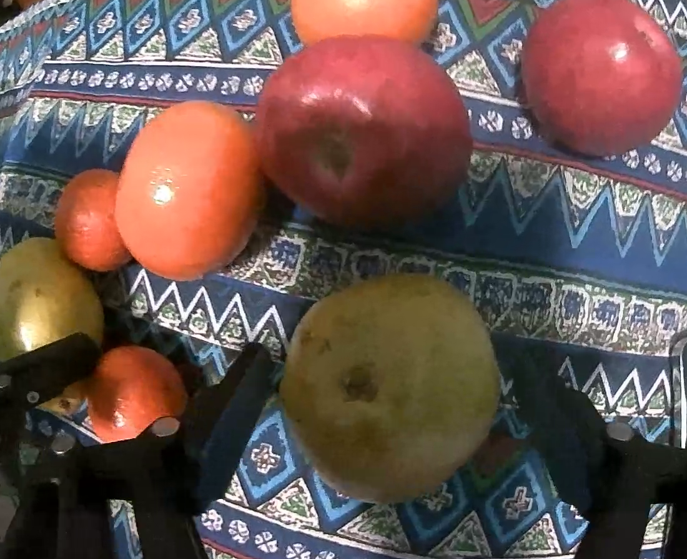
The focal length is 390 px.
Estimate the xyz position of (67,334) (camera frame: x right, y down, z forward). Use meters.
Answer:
(-0.114, 0.024, 0.128)

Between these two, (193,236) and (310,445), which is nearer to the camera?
(310,445)

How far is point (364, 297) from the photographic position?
96mm

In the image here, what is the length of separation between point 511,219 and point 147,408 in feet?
0.544

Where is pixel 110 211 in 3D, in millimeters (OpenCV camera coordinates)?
(-97, -26, 137)

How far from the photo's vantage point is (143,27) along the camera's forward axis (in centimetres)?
17.7

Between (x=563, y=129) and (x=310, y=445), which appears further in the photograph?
(x=563, y=129)

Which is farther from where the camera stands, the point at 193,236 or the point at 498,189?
the point at 498,189

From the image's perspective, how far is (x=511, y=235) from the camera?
0.150 m

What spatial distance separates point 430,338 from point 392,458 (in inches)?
1.15

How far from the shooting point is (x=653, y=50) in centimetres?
8.4

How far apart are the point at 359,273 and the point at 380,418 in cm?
8.6

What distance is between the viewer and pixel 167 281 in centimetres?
16.9

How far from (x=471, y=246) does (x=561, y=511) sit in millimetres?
128

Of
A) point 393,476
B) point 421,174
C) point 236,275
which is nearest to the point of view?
point 393,476

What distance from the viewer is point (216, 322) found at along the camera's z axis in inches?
6.50

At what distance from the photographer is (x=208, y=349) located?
0.164 m

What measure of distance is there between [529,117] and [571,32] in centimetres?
5.4

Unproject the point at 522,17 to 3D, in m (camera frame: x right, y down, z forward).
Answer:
(0.086, -0.129, 0.143)

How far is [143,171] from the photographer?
4.42 inches

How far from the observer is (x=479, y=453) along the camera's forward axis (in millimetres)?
140

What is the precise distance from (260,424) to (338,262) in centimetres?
7.8

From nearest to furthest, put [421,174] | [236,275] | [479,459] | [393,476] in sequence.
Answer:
[393,476] < [421,174] < [479,459] < [236,275]
